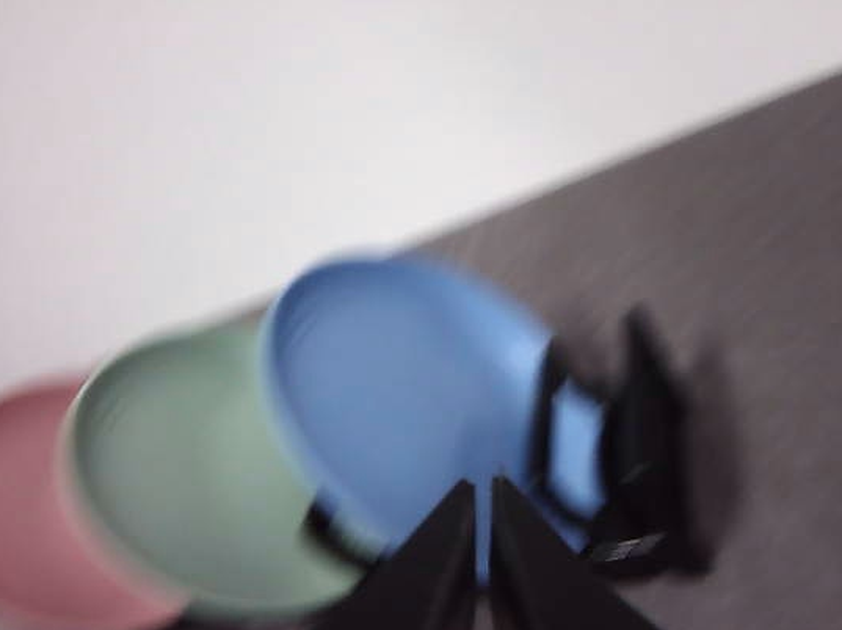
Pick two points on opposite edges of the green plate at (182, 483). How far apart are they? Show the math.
True size ~ 17.3 cm
Opposite edges: (137, 348), (250, 618)
Size in the image = sqrt((250 - 137)**2 + (618 - 348)**2) = 293 px
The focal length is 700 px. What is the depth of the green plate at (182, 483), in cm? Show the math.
Depth = focal length * true size / size in the image = 700 * 17.3 / 293 = 41.3 cm
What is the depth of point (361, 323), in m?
0.371
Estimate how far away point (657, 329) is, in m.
0.468
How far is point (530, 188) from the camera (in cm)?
74.1
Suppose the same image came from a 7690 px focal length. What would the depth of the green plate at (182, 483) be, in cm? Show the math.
Depth = focal length * true size / size in the image = 7690 * 17.3 / 293 = 454.1 cm
